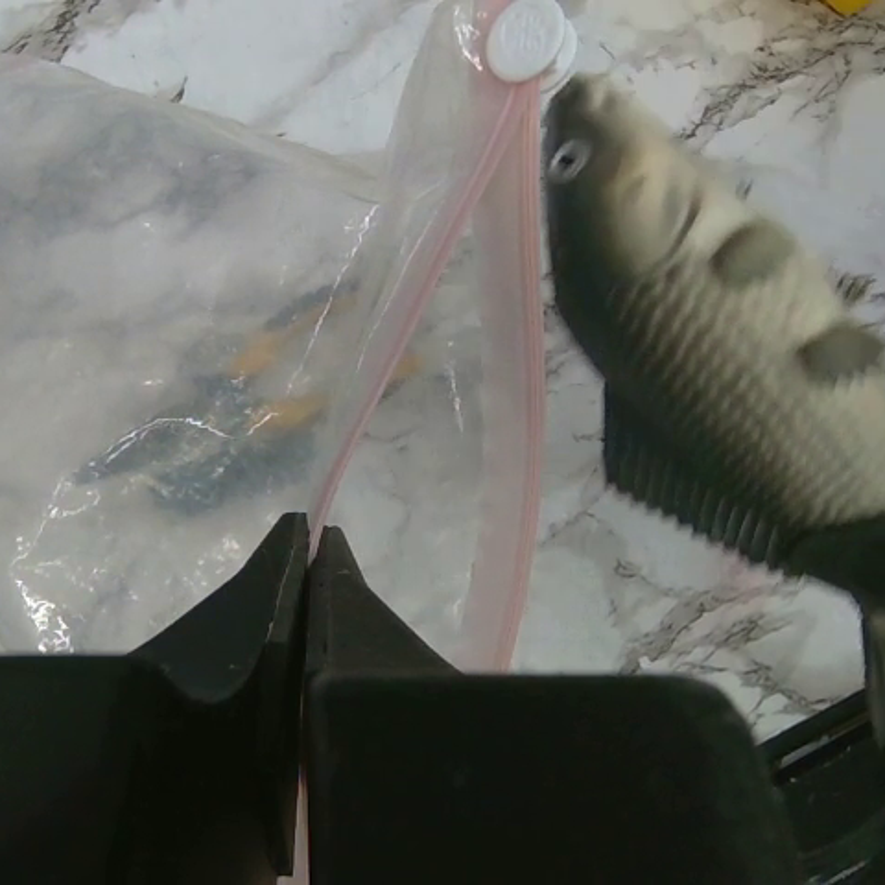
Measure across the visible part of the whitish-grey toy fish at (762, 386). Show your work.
True span ≈ 7.7 cm
Edges: (648, 506), (843, 303)
Span in the image = sqrt((843 - 648)^2 + (506 - 303)^2) = 281 px
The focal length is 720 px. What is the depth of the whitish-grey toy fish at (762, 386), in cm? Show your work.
Depth = focal length * true span / span in the image = 720 * 7.7 / 281 = 19.7 cm
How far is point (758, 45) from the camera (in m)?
0.359
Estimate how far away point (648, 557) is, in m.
0.370
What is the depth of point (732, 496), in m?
0.207
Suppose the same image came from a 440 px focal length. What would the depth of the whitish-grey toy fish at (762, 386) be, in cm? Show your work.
Depth = focal length * true span / span in the image = 440 * 7.7 / 281 = 12.1 cm
